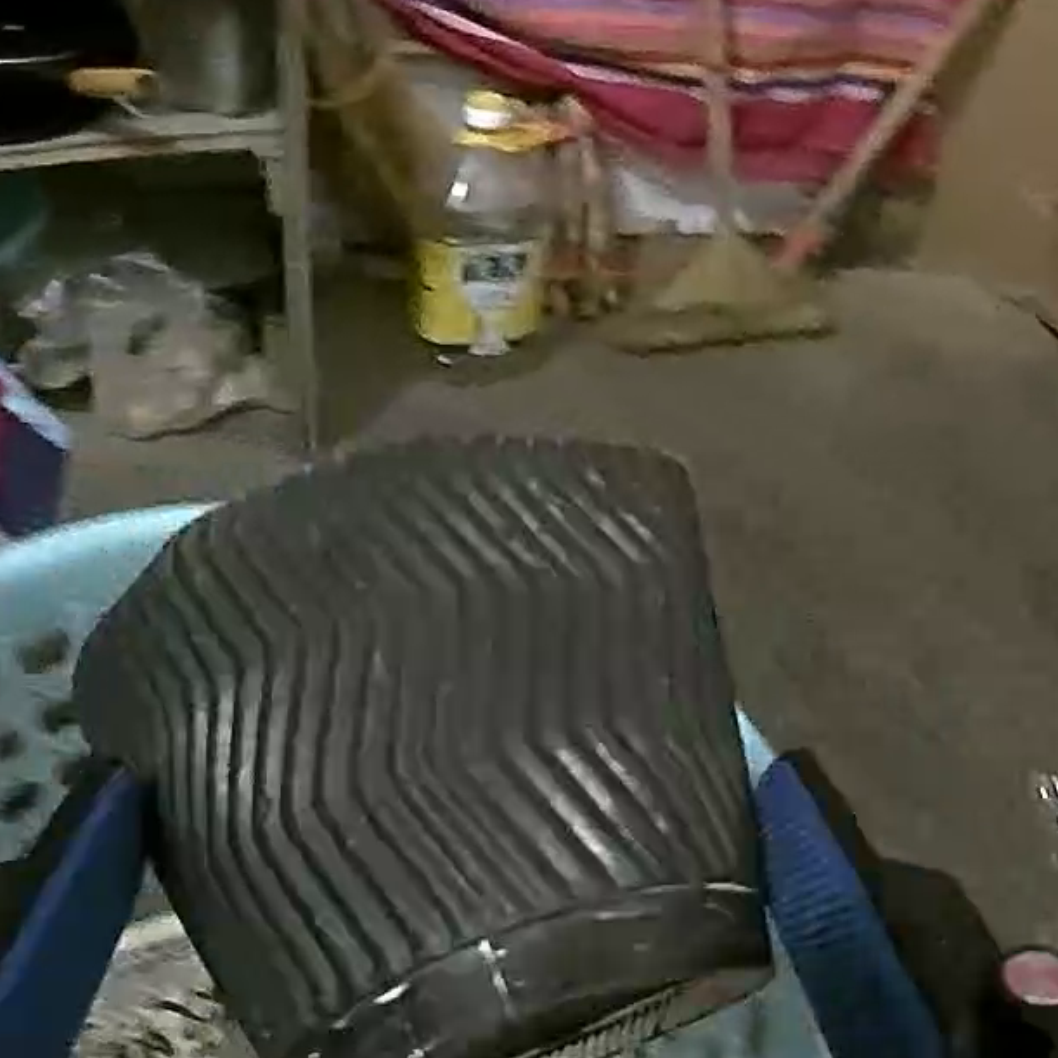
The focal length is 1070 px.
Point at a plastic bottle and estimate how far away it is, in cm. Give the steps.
Location: (483, 269)
Endpoints: (469, 361), (504, 95)
Apparent span = sqrt((504 - 469)^2 + (361 - 95)^2) = 268 px
Real span: about 31.0 cm
Distance from the camera = focal length * real span / apparent span = 1070 * 31.0 / 268 = 123.8 cm
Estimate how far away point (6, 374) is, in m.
0.479
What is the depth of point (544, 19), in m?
1.284
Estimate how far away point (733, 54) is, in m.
1.333
